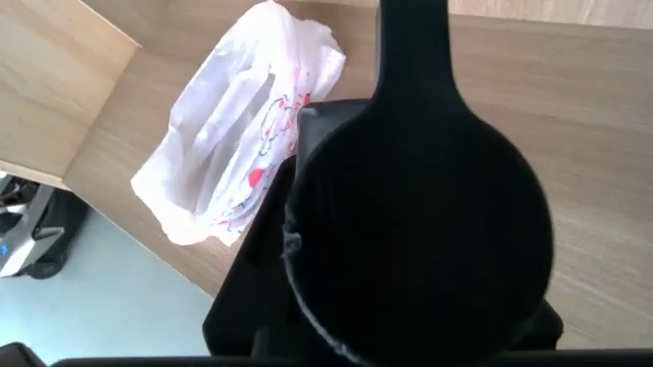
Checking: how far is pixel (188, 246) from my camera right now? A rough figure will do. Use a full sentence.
The depth of pixel (188, 246) is 20 inches.
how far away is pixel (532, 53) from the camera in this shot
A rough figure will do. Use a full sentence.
The distance between the lens and pixel (532, 53) is 15 inches.
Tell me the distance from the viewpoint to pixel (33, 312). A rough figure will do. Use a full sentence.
Pixel (33, 312) lies at roughly 67 inches from the camera.
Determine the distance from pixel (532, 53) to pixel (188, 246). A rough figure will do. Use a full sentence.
Taking depth into account, pixel (532, 53) and pixel (188, 246) are 21 inches apart.
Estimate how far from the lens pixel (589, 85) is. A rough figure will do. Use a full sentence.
The distance from the camera to pixel (589, 85) is 14 inches.
